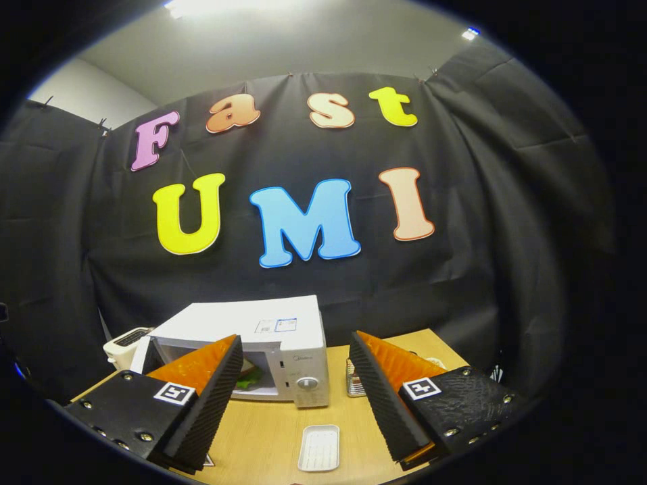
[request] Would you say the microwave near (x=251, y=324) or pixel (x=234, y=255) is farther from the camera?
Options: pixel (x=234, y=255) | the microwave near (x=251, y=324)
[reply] pixel (x=234, y=255)
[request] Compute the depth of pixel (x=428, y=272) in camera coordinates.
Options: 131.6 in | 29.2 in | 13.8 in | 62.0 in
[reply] 29.2 in
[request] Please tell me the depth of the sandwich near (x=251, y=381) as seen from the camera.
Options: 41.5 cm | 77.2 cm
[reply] 41.5 cm
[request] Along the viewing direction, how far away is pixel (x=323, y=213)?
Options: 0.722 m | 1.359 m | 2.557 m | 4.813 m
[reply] 0.722 m
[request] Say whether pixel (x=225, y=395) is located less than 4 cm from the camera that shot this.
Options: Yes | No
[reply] No
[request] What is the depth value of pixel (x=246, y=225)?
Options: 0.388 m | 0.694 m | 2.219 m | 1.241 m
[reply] 0.694 m
